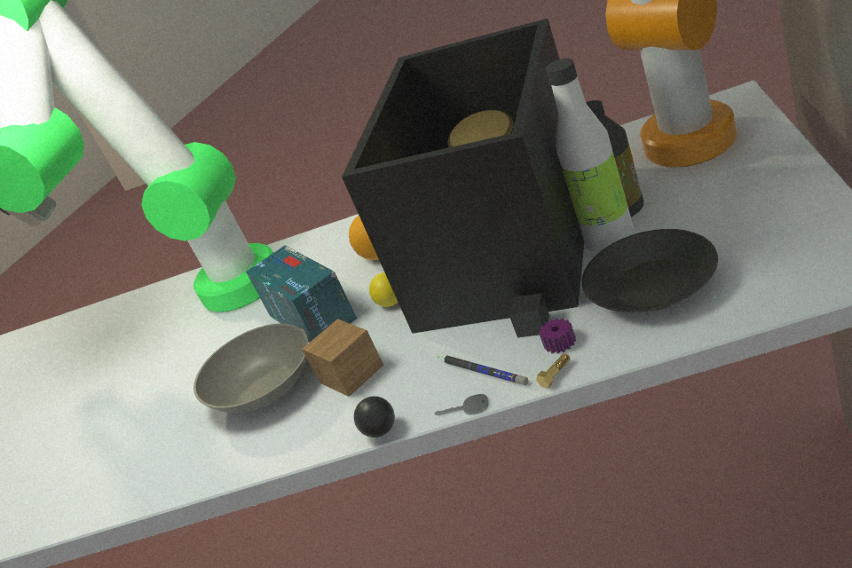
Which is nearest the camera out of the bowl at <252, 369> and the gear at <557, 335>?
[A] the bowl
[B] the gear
B
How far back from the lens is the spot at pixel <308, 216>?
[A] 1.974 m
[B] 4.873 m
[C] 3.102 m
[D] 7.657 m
C
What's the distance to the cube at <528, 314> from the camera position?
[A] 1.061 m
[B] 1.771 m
A
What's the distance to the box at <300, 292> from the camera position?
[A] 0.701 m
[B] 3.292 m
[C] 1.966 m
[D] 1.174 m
D
